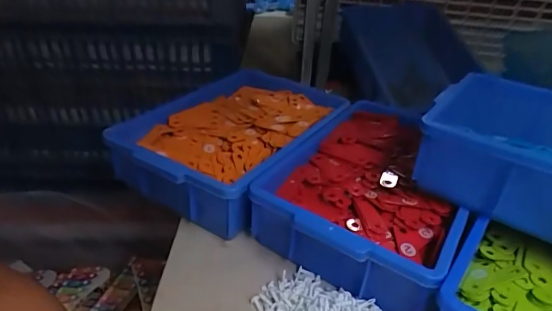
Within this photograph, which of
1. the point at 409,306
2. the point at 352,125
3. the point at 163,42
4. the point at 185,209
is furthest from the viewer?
the point at 163,42

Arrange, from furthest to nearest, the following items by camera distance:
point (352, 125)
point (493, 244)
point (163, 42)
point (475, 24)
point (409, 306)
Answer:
1. point (475, 24)
2. point (163, 42)
3. point (352, 125)
4. point (493, 244)
5. point (409, 306)

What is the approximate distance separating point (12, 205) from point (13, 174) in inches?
4.29

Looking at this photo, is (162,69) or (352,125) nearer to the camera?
(352,125)

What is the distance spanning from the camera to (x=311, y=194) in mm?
535

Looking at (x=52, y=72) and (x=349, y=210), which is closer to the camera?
(x=349, y=210)

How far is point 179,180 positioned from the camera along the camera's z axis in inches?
19.42

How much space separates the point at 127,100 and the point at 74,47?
16.5 cm

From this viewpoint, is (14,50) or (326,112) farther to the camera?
(14,50)

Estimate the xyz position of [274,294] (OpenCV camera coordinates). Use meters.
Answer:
(-0.002, 0.164, 0.458)

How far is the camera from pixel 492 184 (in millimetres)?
438

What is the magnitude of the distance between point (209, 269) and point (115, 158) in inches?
8.54

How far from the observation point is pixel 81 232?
40.91 inches

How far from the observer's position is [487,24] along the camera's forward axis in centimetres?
120.1

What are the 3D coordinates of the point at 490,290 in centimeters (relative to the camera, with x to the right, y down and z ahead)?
(24.3, 15.2, 43.9)

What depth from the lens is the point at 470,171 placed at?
1.465 ft

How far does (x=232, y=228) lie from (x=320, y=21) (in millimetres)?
685

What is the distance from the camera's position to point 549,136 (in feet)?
1.791

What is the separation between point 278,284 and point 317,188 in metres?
0.142

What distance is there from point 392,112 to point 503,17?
0.744 metres

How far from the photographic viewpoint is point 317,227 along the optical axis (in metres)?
0.433

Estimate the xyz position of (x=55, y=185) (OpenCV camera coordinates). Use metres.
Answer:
(-0.633, 0.087, 1.116)

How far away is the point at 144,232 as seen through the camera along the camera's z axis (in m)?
1.030
